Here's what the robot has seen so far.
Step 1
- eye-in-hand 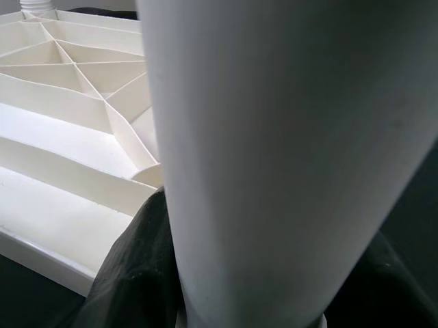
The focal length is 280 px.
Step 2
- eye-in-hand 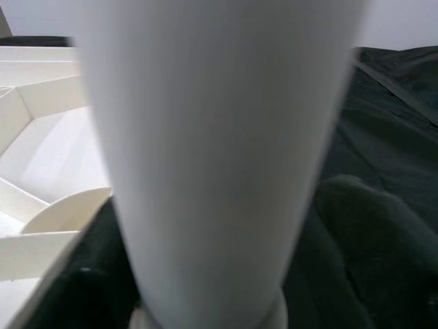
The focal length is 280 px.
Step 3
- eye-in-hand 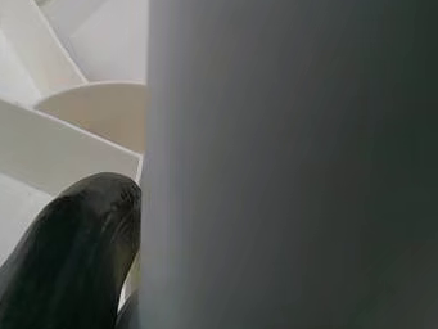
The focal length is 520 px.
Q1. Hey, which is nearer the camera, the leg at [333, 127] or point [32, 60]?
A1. Going with the leg at [333, 127].

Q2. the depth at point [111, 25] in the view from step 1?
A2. That's 34.5 cm.

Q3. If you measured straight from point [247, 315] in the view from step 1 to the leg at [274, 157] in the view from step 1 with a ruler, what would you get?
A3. I get 3.5 cm.

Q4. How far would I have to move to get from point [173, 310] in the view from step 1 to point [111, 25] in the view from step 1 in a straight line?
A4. roughly 37.5 cm

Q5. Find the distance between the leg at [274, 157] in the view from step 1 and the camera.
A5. The leg at [274, 157] in the view from step 1 sits about 4.4 cm away.

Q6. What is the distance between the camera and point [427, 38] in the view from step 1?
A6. 3.6 cm.

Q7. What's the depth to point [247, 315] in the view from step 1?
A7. It's 5.6 cm away.

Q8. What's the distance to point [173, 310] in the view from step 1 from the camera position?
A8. Its depth is about 6.0 cm.

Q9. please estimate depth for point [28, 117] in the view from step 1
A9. Roughly 21.9 cm.

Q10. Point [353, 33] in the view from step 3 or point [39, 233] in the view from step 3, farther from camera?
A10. Point [39, 233] in the view from step 3 is further away.

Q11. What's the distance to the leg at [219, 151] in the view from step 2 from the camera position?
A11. Around 4.3 cm.

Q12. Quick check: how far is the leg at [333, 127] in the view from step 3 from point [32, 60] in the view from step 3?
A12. Close to 14.7 cm.

